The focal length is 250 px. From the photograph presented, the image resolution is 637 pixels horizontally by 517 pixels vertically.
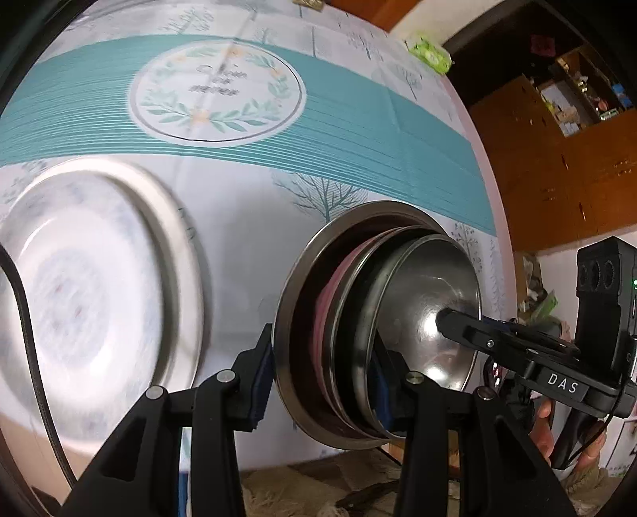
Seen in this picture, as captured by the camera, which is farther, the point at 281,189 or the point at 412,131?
the point at 412,131

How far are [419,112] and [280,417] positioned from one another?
0.476 metres

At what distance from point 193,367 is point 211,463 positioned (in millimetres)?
105

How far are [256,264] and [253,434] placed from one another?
0.133m

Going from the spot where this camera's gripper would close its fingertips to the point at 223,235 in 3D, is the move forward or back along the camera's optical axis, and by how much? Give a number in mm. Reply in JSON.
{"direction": "forward", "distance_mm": 41}

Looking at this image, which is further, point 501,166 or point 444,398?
point 501,166

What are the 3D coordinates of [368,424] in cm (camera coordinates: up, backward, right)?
(-7.0, -9.3, 2.3)

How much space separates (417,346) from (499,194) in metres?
0.503

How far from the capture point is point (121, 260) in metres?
0.132

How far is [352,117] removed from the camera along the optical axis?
0.840ft

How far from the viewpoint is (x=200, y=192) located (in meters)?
0.169

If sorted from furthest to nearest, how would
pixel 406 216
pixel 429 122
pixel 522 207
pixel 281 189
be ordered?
pixel 522 207 → pixel 429 122 → pixel 281 189 → pixel 406 216

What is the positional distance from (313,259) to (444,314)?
100 mm

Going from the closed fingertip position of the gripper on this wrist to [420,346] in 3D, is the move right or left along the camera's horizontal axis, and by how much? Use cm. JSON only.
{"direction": "right", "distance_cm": 6.8}

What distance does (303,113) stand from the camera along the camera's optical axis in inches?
8.87

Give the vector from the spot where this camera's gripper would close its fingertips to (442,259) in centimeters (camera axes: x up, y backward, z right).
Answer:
(4.1, -0.3, 7.5)

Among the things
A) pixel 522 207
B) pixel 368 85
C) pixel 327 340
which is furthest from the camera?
pixel 522 207

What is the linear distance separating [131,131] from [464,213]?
17.20 inches

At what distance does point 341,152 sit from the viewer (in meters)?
0.236

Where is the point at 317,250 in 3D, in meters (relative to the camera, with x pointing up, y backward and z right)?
(0.009, -0.109, 0.000)

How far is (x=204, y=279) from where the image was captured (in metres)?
0.161

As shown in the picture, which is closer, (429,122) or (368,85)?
(368,85)

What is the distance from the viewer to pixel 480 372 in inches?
11.29

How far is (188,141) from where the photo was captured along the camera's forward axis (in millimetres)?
169

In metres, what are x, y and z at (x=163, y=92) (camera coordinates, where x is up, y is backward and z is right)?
(0.180, -0.160, -0.155)

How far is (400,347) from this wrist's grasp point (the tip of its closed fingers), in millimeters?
55

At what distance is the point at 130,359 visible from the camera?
0.413 feet
